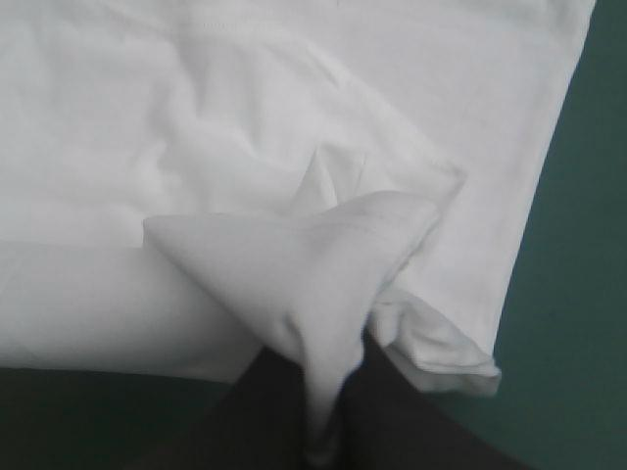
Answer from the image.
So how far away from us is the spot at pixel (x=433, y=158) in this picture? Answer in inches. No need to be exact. 8 in
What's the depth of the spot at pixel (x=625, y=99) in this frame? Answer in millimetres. 235 mm
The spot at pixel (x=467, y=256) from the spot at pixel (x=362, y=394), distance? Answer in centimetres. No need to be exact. 14 cm
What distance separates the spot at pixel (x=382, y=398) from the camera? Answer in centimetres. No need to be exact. 8 cm
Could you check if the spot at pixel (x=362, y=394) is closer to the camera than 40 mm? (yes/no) No
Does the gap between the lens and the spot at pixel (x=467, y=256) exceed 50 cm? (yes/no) No
